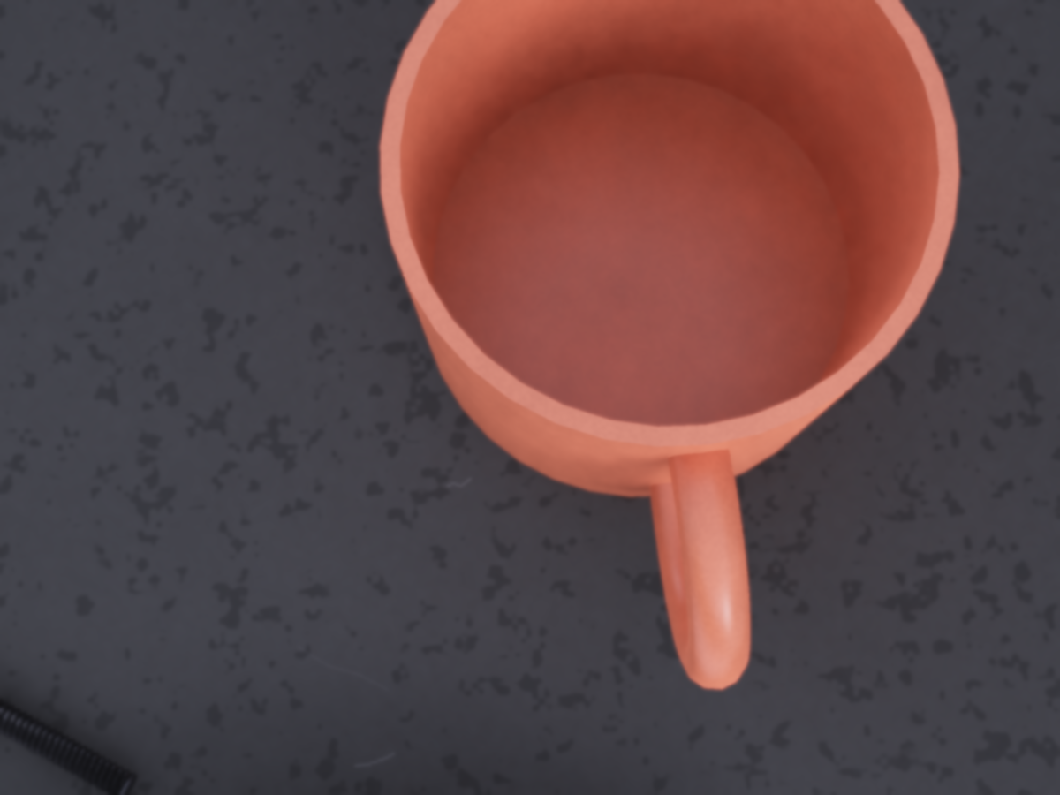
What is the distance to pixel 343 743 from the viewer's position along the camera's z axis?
304 millimetres

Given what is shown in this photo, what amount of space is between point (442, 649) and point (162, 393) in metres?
0.075

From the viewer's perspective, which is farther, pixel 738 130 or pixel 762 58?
pixel 738 130

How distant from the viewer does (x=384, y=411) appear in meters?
0.314

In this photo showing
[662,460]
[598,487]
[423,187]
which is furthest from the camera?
[598,487]

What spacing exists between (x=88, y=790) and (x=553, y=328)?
126 mm

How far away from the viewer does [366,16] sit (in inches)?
12.88

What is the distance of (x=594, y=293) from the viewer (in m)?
0.313

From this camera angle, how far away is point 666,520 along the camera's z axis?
0.945ft

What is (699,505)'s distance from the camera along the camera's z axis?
24.2 centimetres

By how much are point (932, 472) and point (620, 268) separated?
0.073m

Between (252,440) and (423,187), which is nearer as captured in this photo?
(423,187)

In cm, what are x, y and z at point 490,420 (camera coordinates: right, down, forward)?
(-0.7, 0.4, 28.3)

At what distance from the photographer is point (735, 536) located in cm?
24.3

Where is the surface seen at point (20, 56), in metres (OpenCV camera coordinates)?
(-0.105, -0.070, 0.327)

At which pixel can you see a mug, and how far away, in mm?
(667, 243), 315 mm

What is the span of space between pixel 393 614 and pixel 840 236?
0.378 ft

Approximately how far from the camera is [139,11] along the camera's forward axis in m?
0.328
